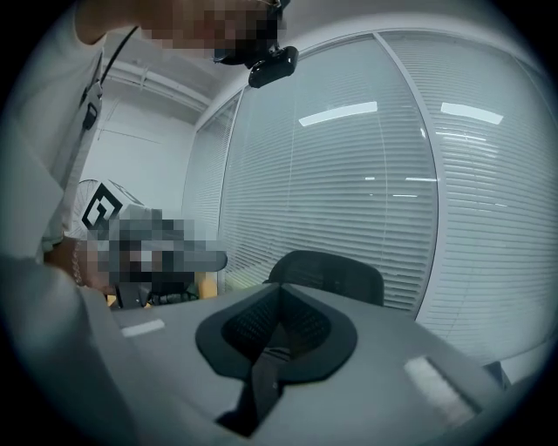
camera range gap pixel x=269, y=219 over pixel x=308, y=187: 0.109m
measured distance pixel x=286, y=133 to pixel x=183, y=117: 2.138m
pixel x=354, y=266 depth value: 0.295m
pixel x=261, y=185 range from camera: 0.659m
